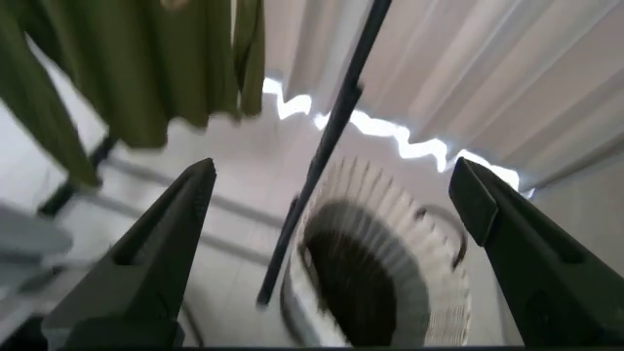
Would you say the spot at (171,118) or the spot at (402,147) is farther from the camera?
the spot at (402,147)
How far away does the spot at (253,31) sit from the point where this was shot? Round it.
65 cm
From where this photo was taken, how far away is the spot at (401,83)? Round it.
128 cm
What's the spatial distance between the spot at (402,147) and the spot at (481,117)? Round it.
35 cm
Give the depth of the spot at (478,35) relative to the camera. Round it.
103 cm
